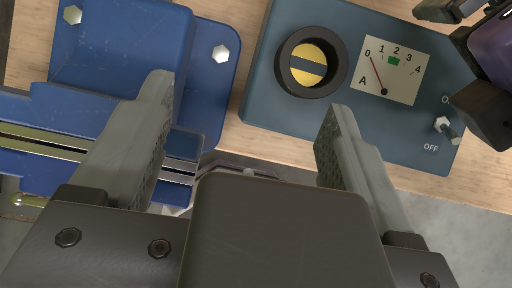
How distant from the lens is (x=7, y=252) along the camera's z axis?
1.210 metres

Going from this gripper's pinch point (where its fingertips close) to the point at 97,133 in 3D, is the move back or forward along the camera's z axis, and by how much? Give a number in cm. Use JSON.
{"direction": "forward", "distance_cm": 4.8}

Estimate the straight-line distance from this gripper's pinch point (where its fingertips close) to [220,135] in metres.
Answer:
0.172

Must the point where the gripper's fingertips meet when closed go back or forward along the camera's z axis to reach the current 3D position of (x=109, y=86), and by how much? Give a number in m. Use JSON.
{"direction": "forward", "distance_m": 0.070}

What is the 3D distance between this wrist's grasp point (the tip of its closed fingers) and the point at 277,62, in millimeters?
101

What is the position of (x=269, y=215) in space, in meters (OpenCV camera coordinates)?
(0.002, 0.011, 0.051)

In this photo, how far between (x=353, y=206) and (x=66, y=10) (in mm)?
321

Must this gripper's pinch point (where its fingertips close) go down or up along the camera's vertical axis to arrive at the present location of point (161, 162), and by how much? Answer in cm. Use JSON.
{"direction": "down", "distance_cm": 2.3}

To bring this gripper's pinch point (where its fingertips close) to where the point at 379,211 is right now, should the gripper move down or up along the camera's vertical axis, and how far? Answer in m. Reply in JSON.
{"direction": "down", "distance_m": 0.037}

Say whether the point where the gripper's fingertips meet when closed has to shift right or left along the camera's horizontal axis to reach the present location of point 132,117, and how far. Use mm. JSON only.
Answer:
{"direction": "left", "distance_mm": 39}

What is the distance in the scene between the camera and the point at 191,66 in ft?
1.023

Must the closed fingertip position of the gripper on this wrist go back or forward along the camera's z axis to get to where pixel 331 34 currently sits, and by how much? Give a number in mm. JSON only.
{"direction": "forward", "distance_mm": 82}

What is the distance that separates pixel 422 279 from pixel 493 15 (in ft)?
0.559

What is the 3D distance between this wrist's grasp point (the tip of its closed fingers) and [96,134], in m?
0.110

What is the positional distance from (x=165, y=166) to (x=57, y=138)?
0.069 m

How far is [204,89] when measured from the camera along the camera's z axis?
0.316m

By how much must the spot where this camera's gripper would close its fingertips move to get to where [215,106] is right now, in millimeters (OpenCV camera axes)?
(-37, -22, 163)

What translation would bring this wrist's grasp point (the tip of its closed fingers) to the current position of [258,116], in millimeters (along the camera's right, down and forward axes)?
(5, -7, 113)

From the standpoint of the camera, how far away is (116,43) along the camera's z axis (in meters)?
0.246

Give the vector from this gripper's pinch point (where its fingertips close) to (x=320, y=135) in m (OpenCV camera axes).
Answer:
(0.035, 0.011, 0.001)
